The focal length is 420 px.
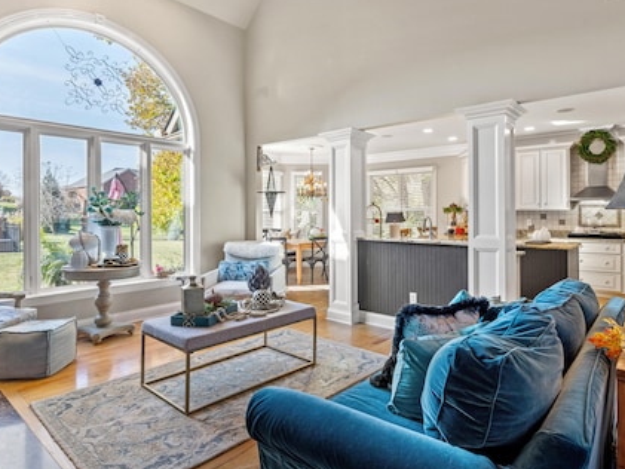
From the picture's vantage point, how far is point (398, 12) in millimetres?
4298

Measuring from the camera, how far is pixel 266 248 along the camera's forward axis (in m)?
5.51

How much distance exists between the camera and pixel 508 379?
1.08 m

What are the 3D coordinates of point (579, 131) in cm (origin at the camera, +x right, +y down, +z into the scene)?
(397, -153, 596)

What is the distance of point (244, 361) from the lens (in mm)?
3626

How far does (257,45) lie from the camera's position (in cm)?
576

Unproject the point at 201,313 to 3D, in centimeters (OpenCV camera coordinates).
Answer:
(-76, 54, 297)

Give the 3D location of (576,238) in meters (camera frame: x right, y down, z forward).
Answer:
(4.03, 0.05, 6.20)

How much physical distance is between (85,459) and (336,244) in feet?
10.7

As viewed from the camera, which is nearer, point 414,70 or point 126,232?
point 414,70

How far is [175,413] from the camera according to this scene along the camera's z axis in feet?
9.13

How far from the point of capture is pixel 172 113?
17.7ft

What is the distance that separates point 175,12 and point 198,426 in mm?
4796

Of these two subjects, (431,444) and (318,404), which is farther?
(318,404)

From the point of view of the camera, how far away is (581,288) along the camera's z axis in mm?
2070

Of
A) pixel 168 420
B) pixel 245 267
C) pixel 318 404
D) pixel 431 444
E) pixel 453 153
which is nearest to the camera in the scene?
pixel 431 444

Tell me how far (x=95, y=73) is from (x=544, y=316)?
5.07 m

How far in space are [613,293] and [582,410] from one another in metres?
6.04

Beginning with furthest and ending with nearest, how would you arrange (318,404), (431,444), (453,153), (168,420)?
(453,153) → (168,420) → (318,404) → (431,444)

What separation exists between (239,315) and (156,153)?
9.98 feet

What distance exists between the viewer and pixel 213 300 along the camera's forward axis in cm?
314

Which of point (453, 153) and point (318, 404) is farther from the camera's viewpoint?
point (453, 153)

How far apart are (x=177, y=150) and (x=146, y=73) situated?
3.19 feet
